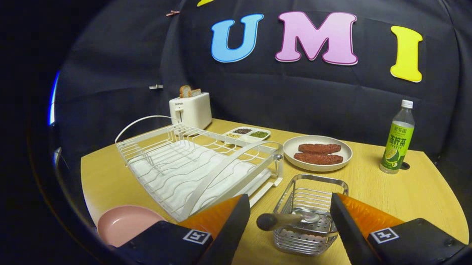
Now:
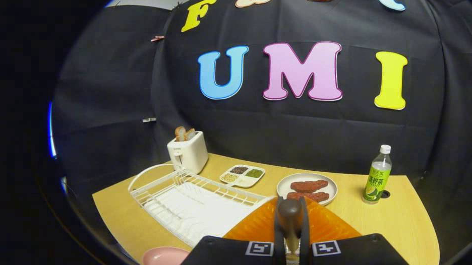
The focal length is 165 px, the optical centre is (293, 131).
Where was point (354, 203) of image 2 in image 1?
[371, 170]
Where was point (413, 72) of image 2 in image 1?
[429, 49]
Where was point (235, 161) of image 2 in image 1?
[239, 125]
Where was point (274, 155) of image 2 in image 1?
[282, 121]
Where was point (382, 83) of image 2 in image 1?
[398, 54]
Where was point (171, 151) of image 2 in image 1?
[172, 107]
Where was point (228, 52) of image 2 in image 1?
[243, 19]
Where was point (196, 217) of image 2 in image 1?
[182, 175]
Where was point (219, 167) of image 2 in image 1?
[221, 128]
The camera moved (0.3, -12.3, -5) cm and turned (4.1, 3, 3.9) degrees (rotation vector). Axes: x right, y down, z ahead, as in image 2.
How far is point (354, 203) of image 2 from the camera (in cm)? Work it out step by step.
Match in image 1: (371, 170)
Lens distortion: too large to triangulate
Depth ≈ 43.0 cm
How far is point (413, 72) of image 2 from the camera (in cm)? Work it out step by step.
Match in image 1: (429, 49)
Lens distortion: too large to triangulate
Depth ≈ 57.0 cm
